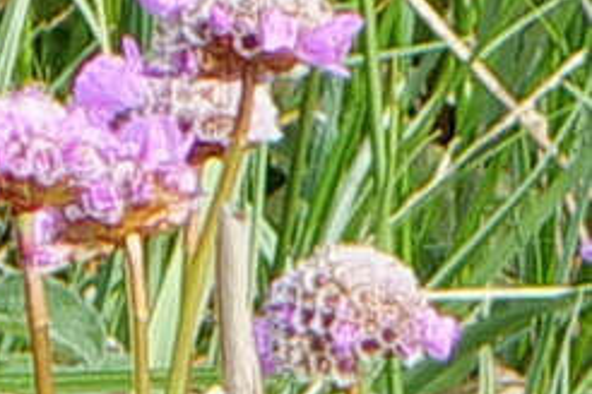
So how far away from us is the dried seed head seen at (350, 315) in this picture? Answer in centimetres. 43.1
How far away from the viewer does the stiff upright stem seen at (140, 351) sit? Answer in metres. 0.405
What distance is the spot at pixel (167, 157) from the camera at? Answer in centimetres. 41.3
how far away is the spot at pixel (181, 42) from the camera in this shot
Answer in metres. 0.415
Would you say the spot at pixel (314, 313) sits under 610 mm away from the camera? yes
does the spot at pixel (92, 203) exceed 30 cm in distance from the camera yes
